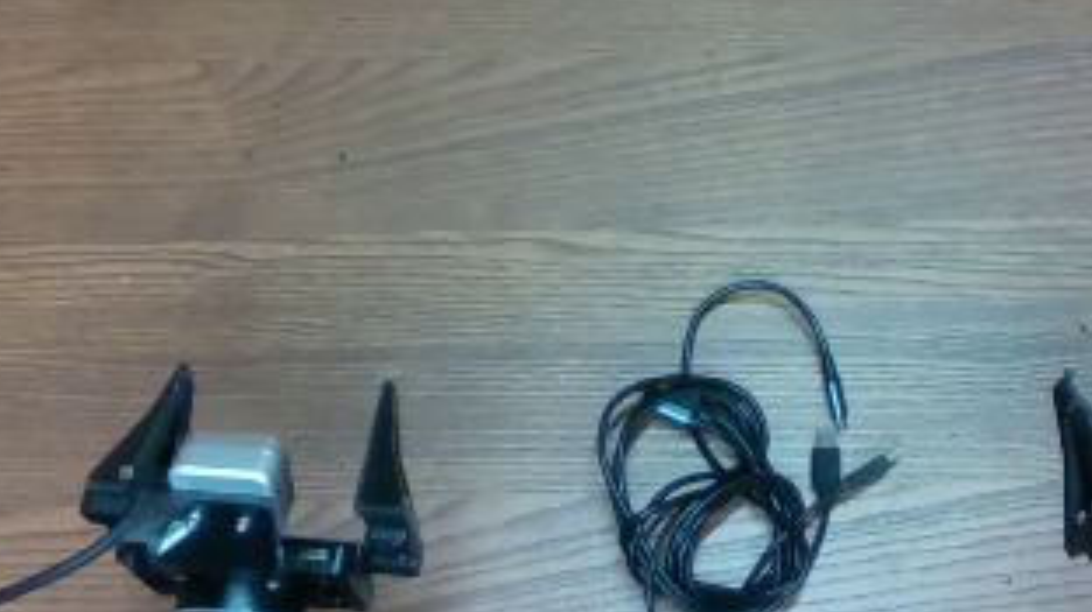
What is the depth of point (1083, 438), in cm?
71.1
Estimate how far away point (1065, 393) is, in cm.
72.6
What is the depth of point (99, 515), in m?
0.712
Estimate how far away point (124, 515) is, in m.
0.698
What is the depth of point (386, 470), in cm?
71.5
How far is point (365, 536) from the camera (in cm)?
71.6
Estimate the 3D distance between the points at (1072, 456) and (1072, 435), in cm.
1.0
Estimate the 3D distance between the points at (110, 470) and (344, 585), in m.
0.117
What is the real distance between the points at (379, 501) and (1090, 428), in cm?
31.6
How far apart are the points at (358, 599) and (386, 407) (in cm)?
8.8
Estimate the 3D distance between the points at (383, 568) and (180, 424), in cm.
11.9
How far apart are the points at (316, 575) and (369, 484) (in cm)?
4.5
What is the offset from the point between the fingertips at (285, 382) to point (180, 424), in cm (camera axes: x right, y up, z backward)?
-5.0, -2.0, 0.2
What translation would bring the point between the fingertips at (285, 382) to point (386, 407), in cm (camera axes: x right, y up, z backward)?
5.2, -1.0, 1.8
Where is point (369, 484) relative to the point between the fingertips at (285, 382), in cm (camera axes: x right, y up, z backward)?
5.0, -4.1, 5.4
